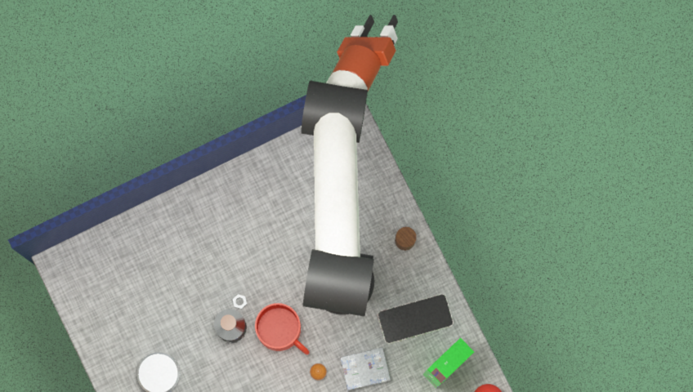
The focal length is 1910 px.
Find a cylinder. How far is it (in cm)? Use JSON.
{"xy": [405, 238], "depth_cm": 382.8}
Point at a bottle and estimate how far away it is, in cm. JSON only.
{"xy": [230, 326], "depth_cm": 371.1}
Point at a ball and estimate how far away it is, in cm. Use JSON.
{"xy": [318, 371], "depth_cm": 380.9}
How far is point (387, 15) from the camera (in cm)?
459.7
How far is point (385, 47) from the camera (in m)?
3.54
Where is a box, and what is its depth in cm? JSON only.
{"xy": [448, 363], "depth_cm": 366.8}
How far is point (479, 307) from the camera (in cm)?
449.5
